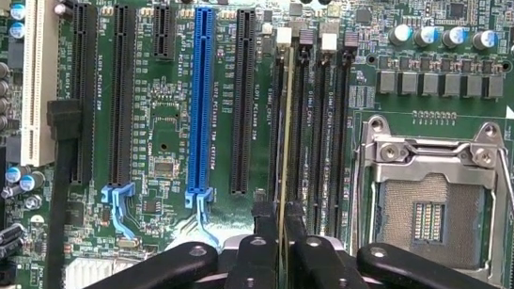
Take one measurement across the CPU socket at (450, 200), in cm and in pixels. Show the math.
True size ≈ 7.4 cm
Edge pixels: (358, 196), (506, 204)
Size in the image = √((506 - 358)² + (204 - 196)²) = 148 px
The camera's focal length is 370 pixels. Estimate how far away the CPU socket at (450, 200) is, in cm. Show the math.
Depth = focal length × true size / size in the image = 370 × 7.4 / 148 = 18.5 cm
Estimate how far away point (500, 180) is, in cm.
18.2
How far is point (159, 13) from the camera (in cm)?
18.1
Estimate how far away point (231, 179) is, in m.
0.185
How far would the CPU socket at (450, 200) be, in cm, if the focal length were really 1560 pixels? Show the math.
Depth = focal length × true size / size in the image = 1560 × 7.4 / 148 = 78.0 cm
